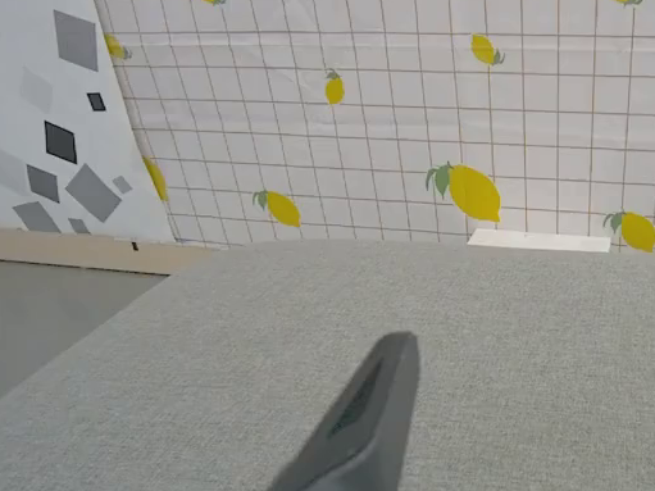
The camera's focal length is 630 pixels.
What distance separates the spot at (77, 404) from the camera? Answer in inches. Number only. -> 14.7
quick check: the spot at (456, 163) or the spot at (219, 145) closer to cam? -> spot at (456, 163)
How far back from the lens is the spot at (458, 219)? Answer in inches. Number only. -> 39.7
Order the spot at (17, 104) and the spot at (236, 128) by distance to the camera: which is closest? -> spot at (236, 128)
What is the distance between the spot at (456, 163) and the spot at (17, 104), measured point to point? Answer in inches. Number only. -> 31.3
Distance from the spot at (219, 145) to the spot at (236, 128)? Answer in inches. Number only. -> 1.9
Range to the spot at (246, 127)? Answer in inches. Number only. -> 43.7
